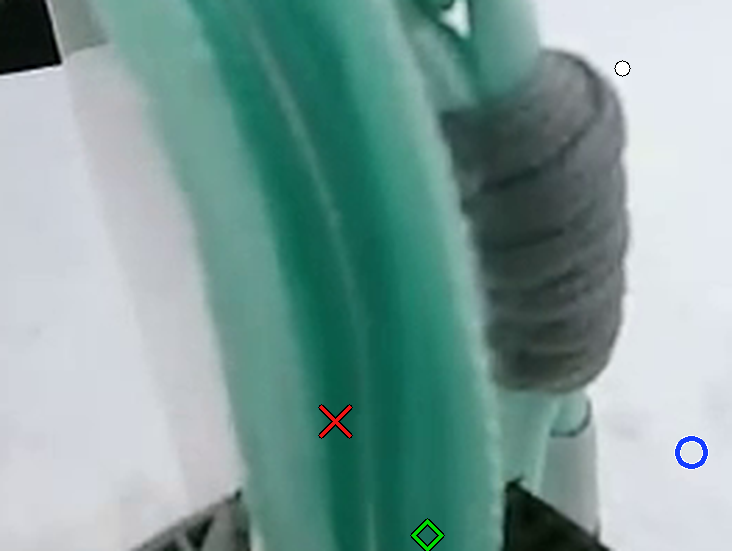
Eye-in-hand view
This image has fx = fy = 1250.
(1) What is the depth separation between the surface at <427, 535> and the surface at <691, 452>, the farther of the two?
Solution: approximately 9.4 inches
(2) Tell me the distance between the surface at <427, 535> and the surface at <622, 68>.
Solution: approximately 17.4 inches
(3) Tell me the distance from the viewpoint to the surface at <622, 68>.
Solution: approximately 21.0 inches
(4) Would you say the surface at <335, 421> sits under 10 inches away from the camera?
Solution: yes
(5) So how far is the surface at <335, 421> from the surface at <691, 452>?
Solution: approximately 10.4 inches
